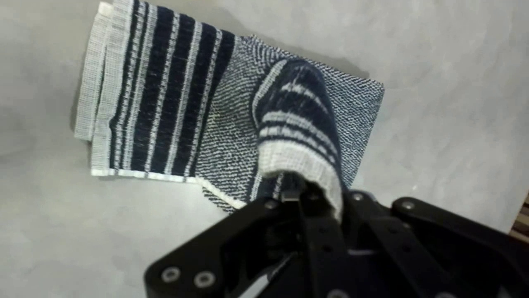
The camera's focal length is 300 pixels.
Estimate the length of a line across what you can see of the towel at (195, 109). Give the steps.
Real size ≈ 29.0 cm
Opposite edges: (82, 78), (362, 155)
Size in pixels = sqrt((362 - 82)^2 + (155 - 78)^2) = 290 px
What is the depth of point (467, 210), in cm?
56.4
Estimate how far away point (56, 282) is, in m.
0.299
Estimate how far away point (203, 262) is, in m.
0.089
